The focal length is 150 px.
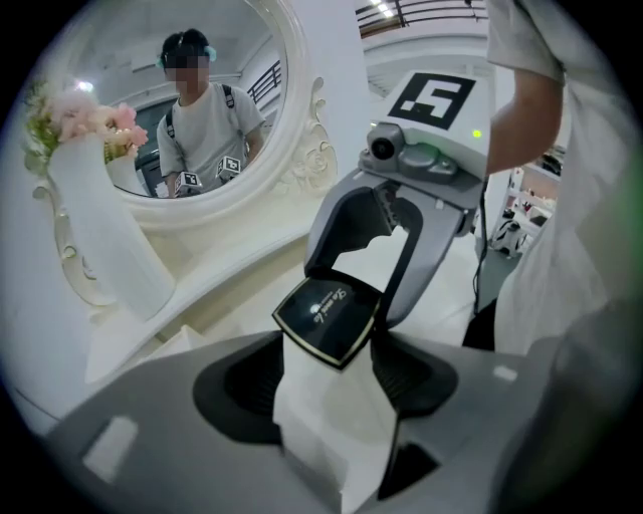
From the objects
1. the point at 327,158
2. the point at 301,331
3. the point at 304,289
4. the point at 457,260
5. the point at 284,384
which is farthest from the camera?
the point at 327,158

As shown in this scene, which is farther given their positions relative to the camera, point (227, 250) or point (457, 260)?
point (457, 260)

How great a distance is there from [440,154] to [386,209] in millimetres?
72

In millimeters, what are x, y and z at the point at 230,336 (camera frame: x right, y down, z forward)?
(-153, 130, 204)

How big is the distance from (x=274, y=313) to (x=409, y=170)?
15.9 centimetres

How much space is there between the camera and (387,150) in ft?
0.358

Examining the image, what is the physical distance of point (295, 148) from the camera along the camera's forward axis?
0.301 meters

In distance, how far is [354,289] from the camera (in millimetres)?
108

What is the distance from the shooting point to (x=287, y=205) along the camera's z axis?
0.355m

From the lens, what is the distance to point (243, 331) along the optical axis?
0.693 feet

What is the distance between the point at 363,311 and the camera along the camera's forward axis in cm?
9.7

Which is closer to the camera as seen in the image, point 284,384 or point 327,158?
point 284,384

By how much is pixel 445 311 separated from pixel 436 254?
17.7 centimetres

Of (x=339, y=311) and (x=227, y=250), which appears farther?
(x=227, y=250)

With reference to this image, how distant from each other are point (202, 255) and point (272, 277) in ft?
0.480

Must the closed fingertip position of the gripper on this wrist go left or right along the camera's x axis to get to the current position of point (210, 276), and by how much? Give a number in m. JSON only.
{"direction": "left", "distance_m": 0.173}

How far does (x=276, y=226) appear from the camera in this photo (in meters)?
0.292

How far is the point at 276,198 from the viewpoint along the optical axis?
0.327 m

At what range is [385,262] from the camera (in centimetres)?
30.6

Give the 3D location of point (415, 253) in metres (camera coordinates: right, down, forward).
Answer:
(0.065, -0.002, 0.100)

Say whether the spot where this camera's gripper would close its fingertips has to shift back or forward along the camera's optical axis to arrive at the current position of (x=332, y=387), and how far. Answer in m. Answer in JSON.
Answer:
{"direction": "forward", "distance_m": 0.034}

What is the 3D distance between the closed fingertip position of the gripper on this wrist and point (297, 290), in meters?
0.040

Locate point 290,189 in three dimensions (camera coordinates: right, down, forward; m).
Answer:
(-0.083, -0.163, 0.344)

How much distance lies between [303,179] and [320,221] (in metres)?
0.272

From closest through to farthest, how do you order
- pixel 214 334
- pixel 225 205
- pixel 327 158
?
pixel 214 334, pixel 225 205, pixel 327 158

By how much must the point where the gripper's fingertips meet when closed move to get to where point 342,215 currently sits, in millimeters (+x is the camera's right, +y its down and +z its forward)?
(8, -92, 31)

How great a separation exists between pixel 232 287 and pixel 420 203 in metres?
0.351
